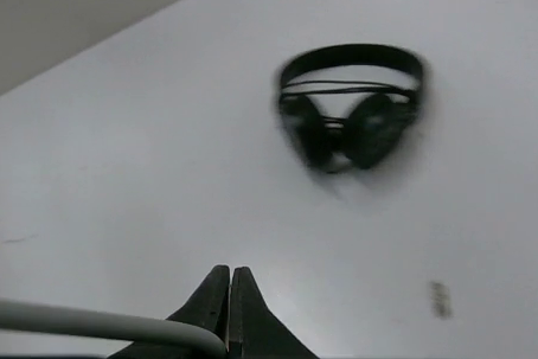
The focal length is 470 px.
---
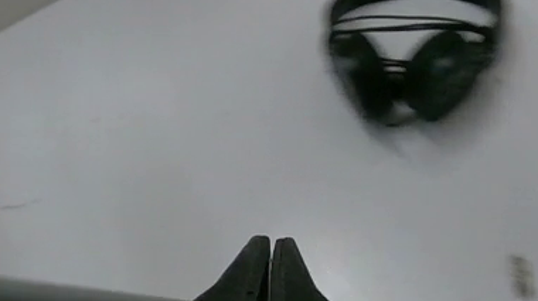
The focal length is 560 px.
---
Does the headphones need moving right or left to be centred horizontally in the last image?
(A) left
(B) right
(A)
